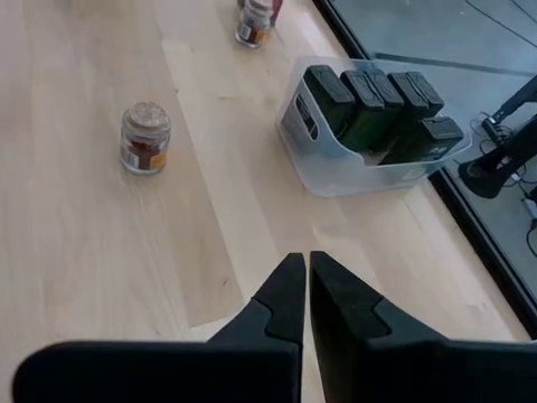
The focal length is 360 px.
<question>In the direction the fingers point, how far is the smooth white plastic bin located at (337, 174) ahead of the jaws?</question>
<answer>24.8 centimetres.</answer>
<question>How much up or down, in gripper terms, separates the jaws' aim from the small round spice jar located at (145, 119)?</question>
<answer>Up 1.6 centimetres.</answer>
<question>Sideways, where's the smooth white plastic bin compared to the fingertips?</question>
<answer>Right 5.4 centimetres.</answer>
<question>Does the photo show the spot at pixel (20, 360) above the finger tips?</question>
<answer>No.</answer>
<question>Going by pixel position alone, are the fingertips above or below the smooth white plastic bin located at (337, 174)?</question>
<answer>Below.</answer>
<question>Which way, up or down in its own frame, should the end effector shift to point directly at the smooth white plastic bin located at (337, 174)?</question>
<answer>Down.</answer>
